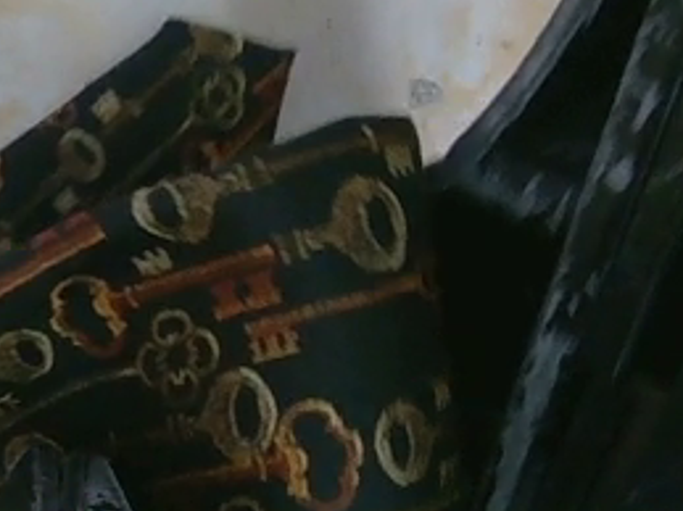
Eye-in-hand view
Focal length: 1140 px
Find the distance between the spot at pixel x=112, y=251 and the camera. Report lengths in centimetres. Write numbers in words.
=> Thirteen centimetres
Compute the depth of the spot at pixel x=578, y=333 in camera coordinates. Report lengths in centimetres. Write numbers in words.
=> Thirteen centimetres
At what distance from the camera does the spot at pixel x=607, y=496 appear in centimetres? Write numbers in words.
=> Thirteen centimetres
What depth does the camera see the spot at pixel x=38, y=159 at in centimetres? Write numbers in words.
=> Eighteen centimetres
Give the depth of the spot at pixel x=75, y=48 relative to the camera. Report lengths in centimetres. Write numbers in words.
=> Twenty centimetres
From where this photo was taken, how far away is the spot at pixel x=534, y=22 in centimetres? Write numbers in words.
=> Twenty-five centimetres
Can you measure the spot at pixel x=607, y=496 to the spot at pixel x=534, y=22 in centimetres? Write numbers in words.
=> Fourteen centimetres
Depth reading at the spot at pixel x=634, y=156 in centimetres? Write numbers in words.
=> Twelve centimetres
